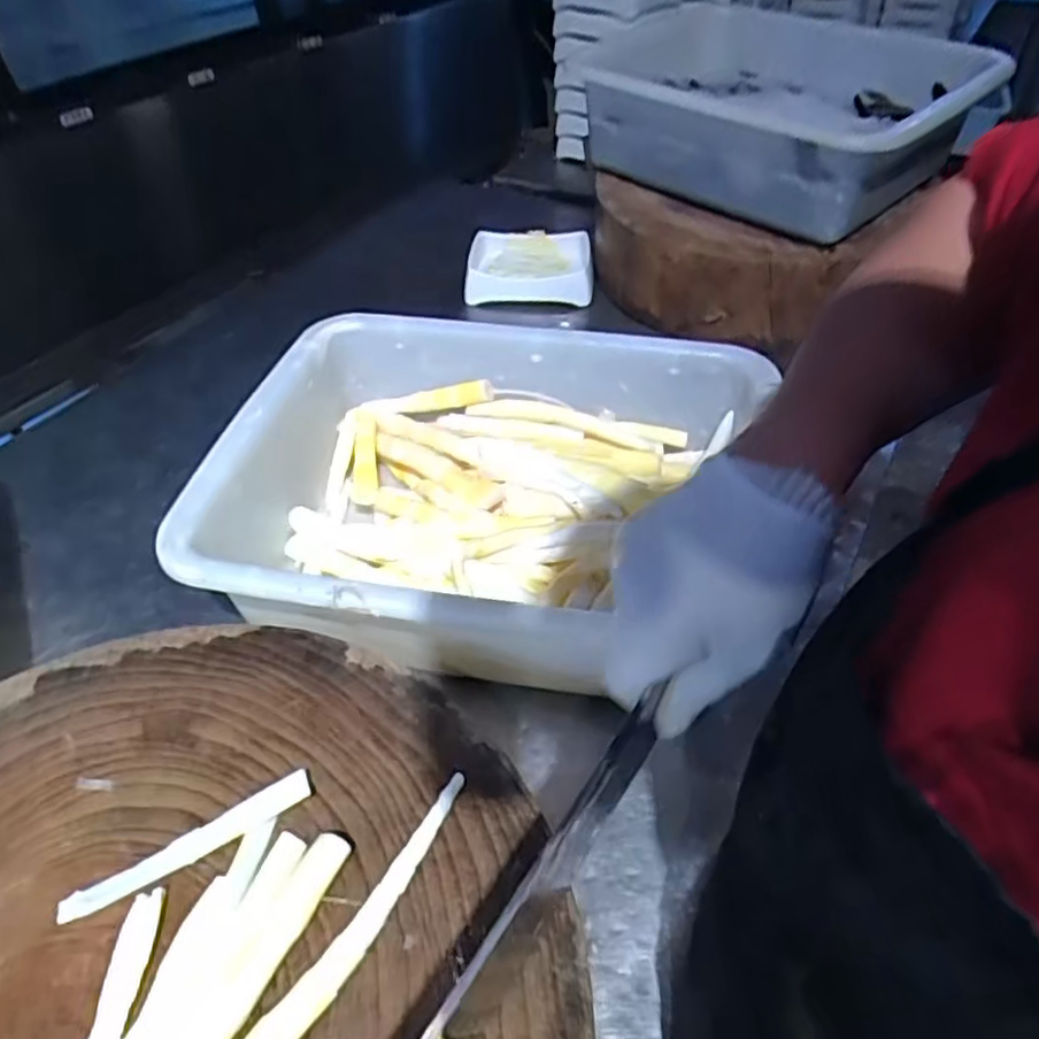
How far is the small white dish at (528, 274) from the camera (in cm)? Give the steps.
Edge pixels: (466, 268), (593, 270)
Actual size ≈ 15.3 cm
Size in pixels = sqrt((593 - 466)^2 + (270 - 268)^2) = 127 px
Focal length ≈ 750 px
Depth = focal length * actual size / size in pixels = 750 * 15.3 / 127 = 90.4 cm
